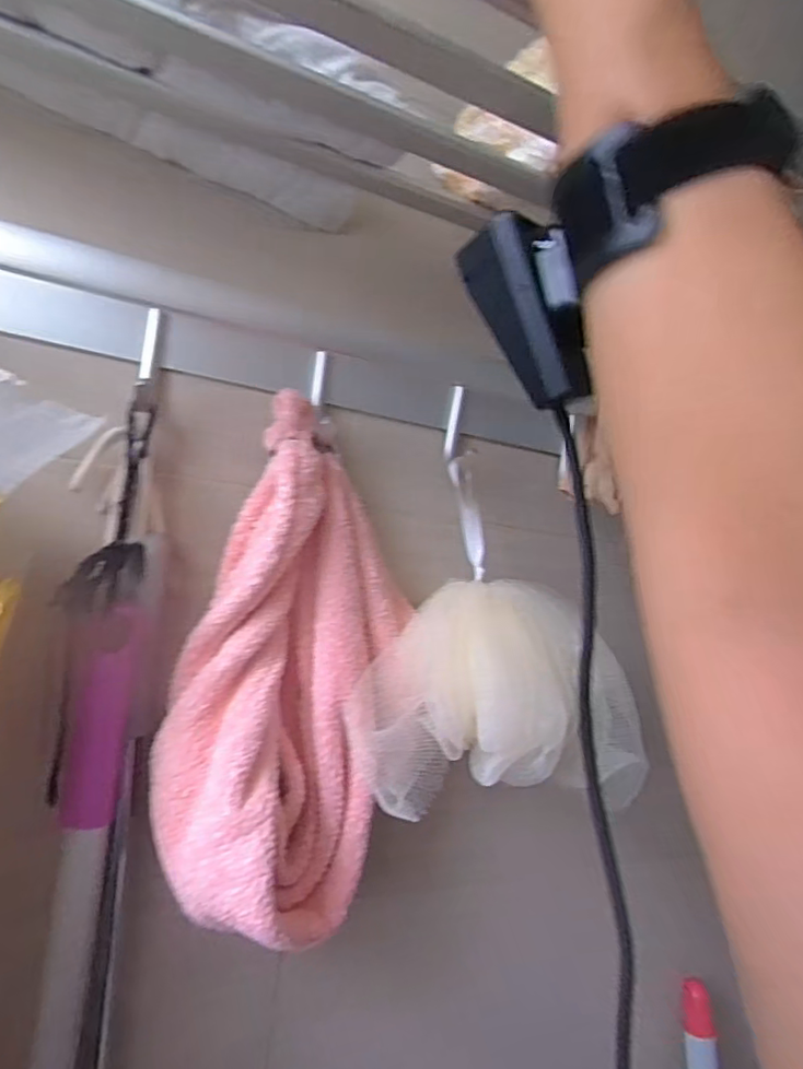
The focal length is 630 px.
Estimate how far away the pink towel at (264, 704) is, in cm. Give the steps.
Opposite edges: (302, 396), (204, 928)
Physical span ≈ 33.9 cm
Apparent span = √((302 − 204)² + (928 − 396)²) = 541 px
Depth = focal length × physical span ÷ apparent span = 630 × 33.9 ÷ 541 = 39.5 cm
